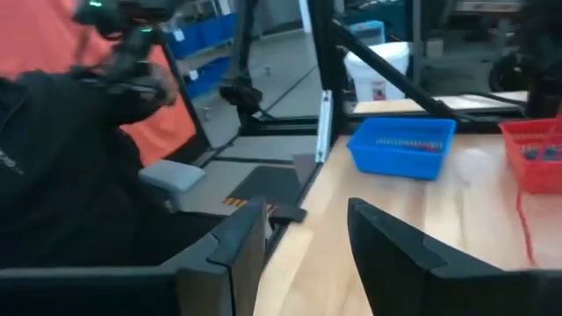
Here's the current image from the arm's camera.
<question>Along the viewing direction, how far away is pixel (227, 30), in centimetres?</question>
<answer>The distance between the lens and pixel (227, 30) is 371.3 cm.</answer>
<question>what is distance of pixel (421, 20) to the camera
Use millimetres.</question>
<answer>In this image, the depth of pixel (421, 20) is roughly 2200 mm.</answer>
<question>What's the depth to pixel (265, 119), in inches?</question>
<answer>The depth of pixel (265, 119) is 29.6 in.</answer>
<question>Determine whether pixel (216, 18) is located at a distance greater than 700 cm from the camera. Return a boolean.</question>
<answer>False</answer>
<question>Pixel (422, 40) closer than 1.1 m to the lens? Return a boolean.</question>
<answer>False</answer>
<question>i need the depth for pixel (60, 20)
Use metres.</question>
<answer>From where the picture was taken, pixel (60, 20) is about 1.468 m away.</answer>
